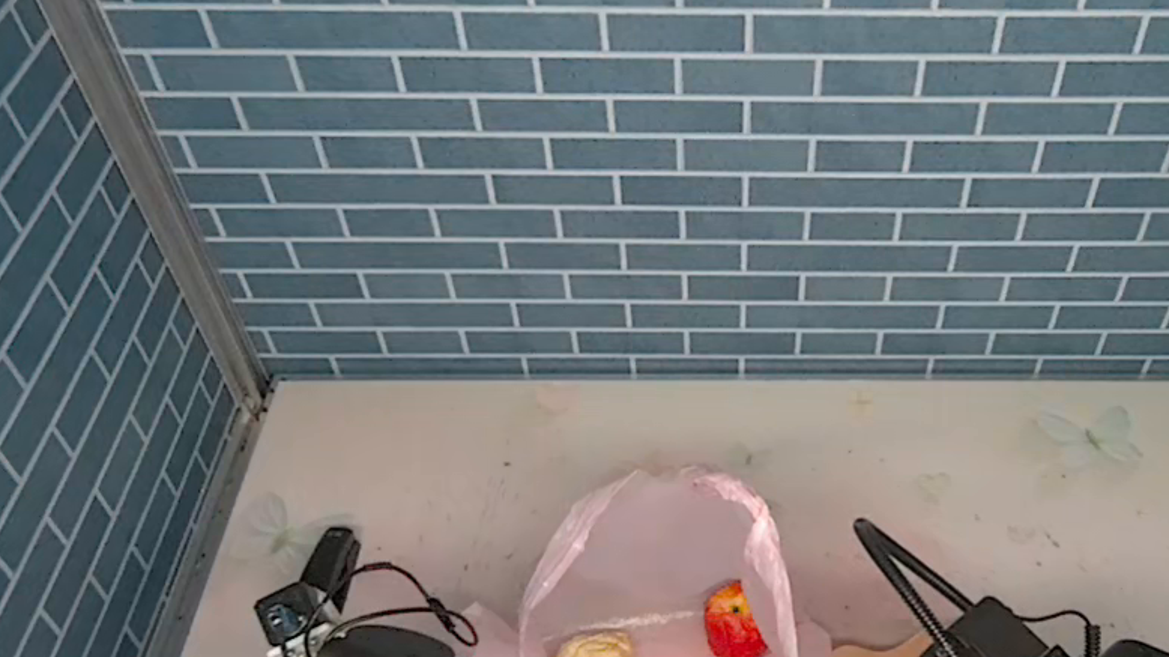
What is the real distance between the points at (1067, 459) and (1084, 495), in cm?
4.3
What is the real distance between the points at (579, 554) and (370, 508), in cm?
38.1
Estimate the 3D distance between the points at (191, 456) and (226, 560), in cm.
14.5
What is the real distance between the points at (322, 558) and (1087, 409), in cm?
81.2
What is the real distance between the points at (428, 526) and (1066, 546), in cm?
63.7
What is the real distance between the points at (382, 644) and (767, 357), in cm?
75.8
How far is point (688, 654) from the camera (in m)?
1.022
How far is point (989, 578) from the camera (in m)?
1.070
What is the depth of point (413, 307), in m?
1.201
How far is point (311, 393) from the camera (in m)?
1.222
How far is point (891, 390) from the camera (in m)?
1.247
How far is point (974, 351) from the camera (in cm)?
125.0
